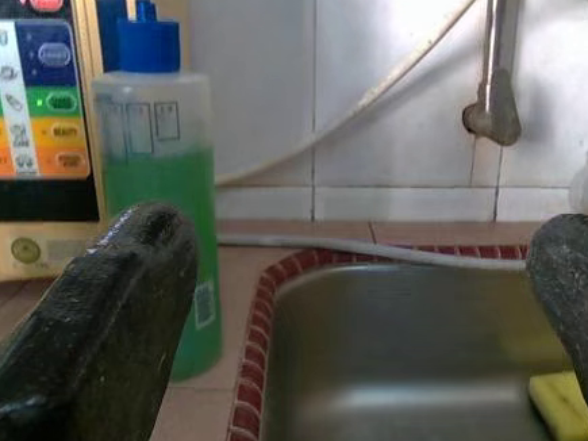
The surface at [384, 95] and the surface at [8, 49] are 32 cm apart.
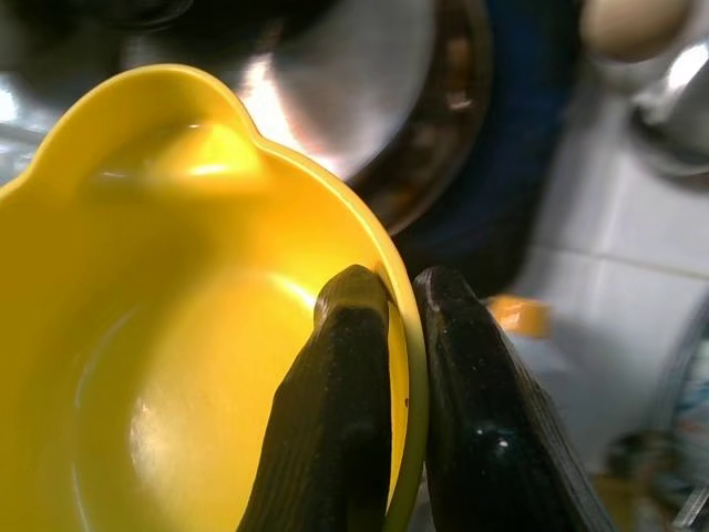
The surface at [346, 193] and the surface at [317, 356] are 4 cm apart.
